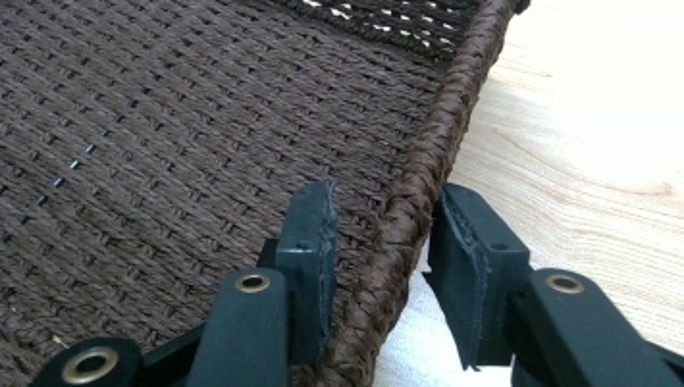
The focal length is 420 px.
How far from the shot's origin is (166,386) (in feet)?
0.206

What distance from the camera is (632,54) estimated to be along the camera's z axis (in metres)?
0.269

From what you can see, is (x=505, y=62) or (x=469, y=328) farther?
(x=505, y=62)

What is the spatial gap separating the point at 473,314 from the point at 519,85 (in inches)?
8.64

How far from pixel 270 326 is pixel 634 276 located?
0.674 feet

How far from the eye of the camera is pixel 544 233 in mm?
210

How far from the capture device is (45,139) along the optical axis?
0.730 feet

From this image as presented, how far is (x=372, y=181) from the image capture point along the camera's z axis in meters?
0.202

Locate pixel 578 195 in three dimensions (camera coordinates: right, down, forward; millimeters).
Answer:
(126, 1, 220)

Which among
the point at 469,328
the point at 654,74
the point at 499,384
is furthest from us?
the point at 654,74

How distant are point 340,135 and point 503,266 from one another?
151mm

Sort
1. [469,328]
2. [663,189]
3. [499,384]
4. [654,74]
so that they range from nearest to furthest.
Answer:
[469,328]
[499,384]
[663,189]
[654,74]

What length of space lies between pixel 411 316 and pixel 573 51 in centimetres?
20.9

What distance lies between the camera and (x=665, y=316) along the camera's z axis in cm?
18.9

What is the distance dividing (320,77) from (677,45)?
240 mm

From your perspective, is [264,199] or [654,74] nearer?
[264,199]

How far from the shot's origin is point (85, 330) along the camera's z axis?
0.561 feet

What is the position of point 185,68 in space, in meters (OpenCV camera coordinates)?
(-0.091, -0.073, 0.244)

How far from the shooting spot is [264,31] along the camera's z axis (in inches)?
10.08

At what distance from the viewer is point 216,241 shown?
0.633ft

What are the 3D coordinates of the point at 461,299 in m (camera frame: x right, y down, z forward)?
(0.024, 0.021, 0.083)

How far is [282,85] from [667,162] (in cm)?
21.9

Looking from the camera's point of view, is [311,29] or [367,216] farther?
[311,29]
